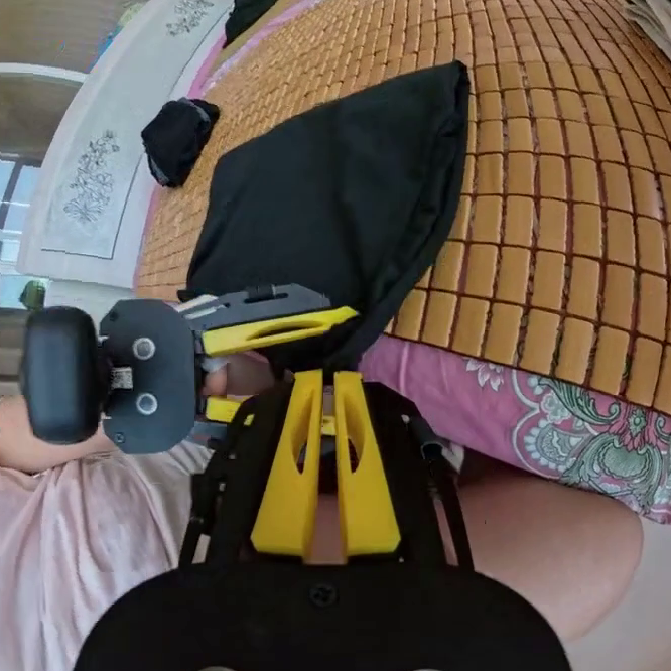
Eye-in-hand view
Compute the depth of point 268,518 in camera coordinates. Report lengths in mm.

about 57 mm

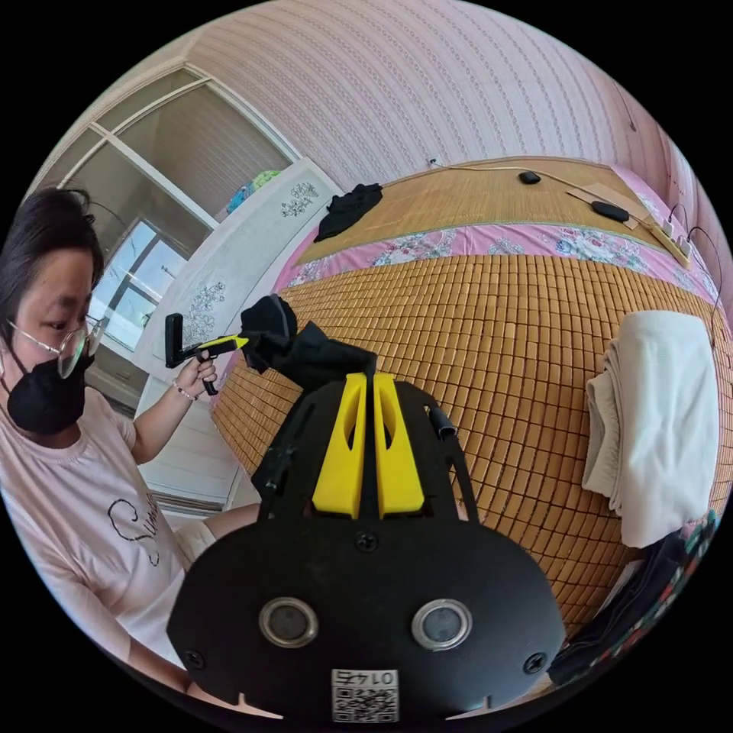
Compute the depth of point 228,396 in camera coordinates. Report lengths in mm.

about 1098 mm

